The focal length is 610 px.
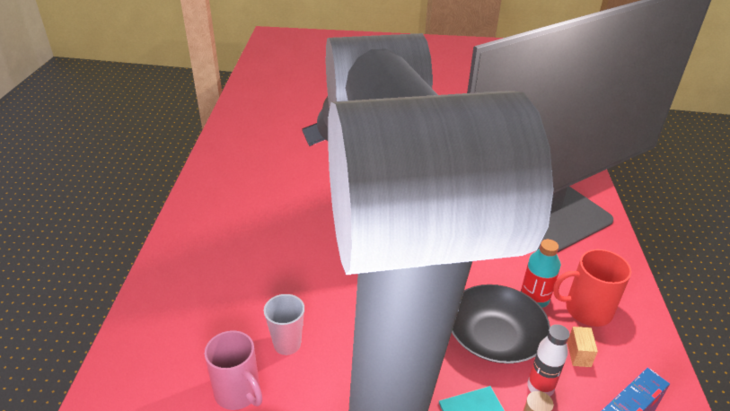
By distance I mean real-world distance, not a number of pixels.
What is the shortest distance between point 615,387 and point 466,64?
3.911 feet

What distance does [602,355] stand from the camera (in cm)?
103.4

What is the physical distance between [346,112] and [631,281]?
1.02 m

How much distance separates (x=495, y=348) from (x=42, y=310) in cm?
164.1

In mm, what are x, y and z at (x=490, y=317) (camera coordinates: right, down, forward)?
(226, 201, 1091)

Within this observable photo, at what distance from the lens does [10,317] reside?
2.01 metres

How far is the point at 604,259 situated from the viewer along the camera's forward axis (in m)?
1.09

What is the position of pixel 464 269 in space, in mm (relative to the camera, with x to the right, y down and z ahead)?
(63, 40, 383)

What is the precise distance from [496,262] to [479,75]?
1.399 ft

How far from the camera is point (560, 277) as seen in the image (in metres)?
1.06

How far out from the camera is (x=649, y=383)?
34.99 inches

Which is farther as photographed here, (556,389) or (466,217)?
(556,389)

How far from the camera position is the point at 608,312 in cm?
106.5

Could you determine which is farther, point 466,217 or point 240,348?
point 240,348

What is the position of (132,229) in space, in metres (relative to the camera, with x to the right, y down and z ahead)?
(-0.901, 0.092, 2.365)

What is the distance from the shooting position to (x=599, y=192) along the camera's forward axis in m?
1.40

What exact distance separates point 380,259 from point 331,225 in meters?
0.96

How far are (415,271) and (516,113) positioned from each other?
11.0 centimetres

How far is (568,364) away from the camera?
1.02 metres

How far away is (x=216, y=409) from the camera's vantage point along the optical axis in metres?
0.94
